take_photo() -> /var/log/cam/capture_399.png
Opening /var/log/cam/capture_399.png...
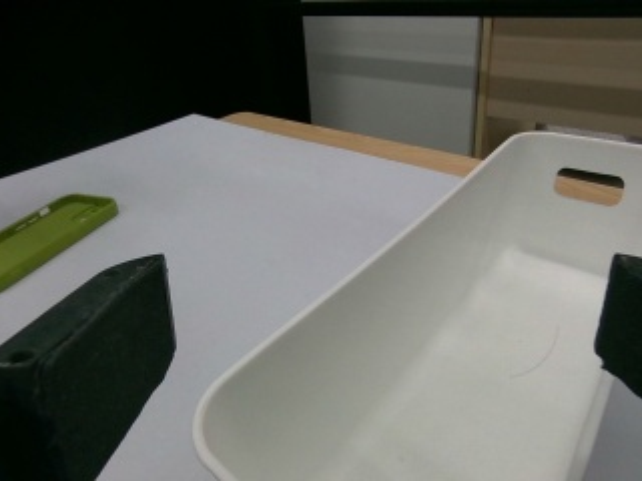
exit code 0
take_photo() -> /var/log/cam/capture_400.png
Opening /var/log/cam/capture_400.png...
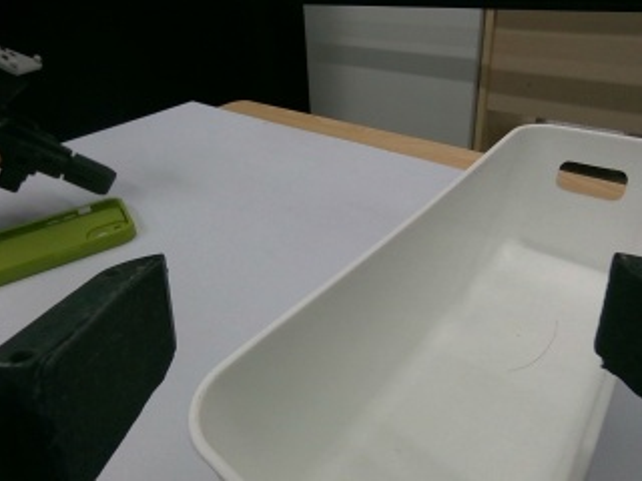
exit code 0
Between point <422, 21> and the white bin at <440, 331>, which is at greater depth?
Point <422, 21>
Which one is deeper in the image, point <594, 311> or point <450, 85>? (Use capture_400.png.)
Point <450, 85>
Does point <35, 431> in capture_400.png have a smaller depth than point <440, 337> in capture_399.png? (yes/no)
Yes
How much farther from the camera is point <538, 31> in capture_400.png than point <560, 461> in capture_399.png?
42.4 inches
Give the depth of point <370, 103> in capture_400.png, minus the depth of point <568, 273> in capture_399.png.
58.0 inches
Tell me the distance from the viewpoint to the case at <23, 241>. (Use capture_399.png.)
About 16.7 inches
